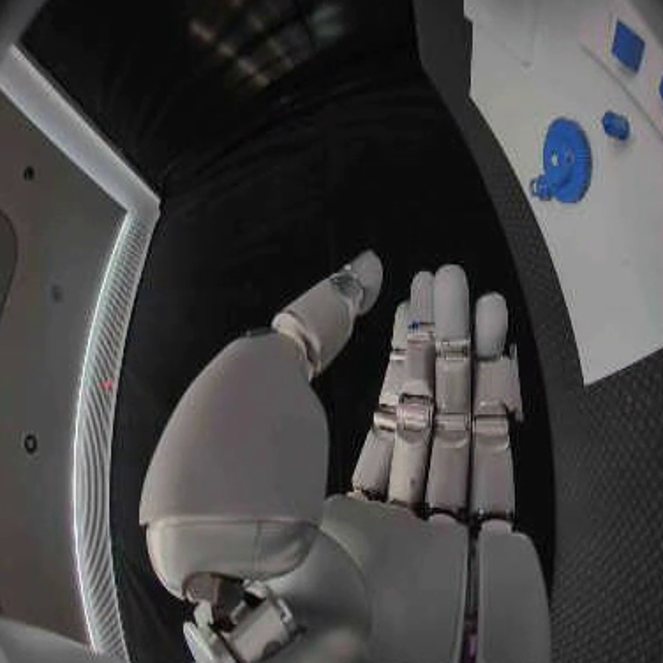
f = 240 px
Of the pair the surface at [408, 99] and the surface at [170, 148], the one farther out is the surface at [170, 148].
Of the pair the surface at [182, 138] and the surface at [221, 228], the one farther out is the surface at [182, 138].
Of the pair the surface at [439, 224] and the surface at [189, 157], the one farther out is the surface at [189, 157].
